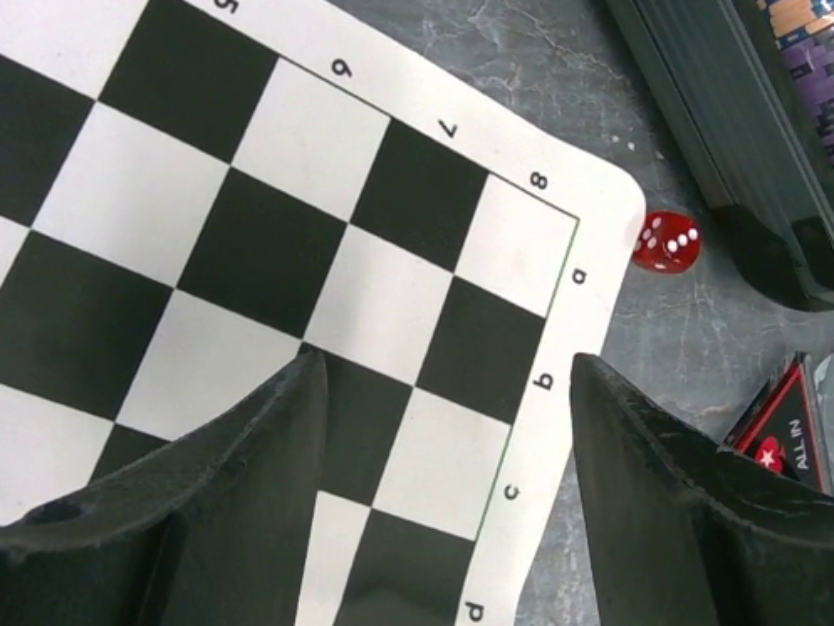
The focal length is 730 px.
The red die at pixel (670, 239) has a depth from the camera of 249 millimetres.
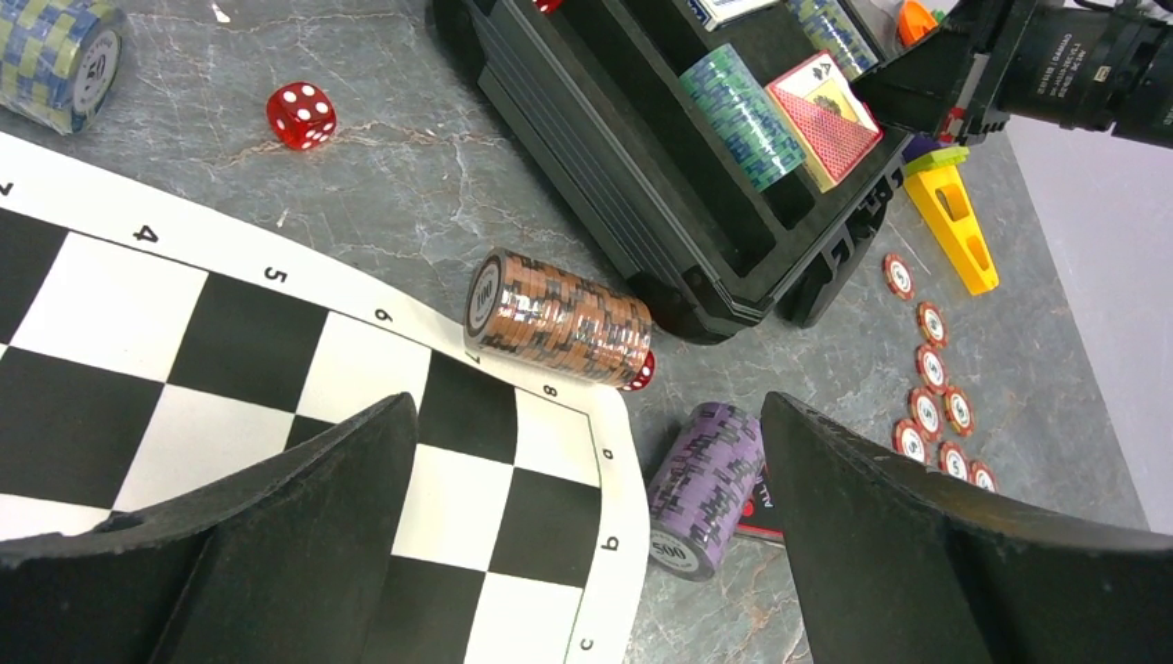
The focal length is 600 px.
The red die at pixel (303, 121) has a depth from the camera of 211 millimetres.
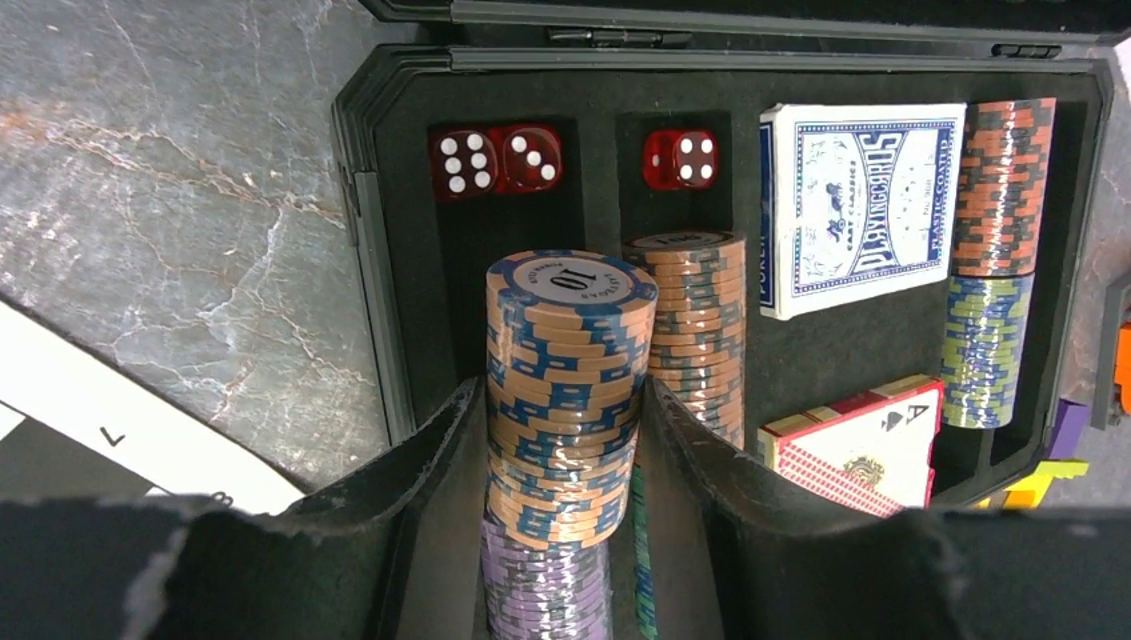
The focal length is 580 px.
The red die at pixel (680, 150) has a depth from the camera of 171 millimetres.
